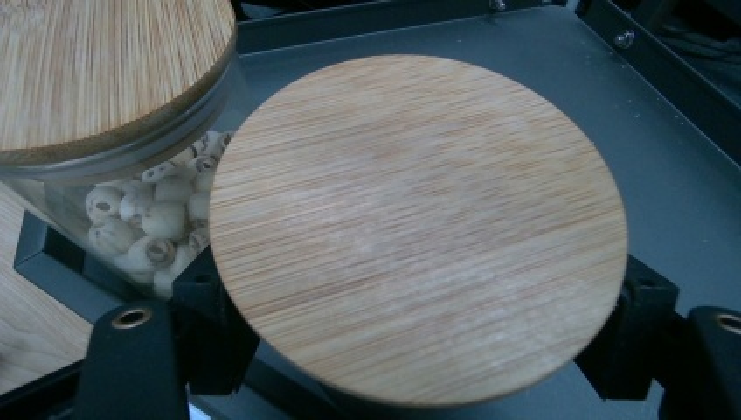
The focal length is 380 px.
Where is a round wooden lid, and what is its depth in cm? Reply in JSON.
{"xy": [420, 240], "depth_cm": 5.4}
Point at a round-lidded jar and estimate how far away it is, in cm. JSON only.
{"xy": [121, 83], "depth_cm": 7.4}
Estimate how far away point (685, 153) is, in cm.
18.2
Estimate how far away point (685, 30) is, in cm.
151.7
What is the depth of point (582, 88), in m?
0.207
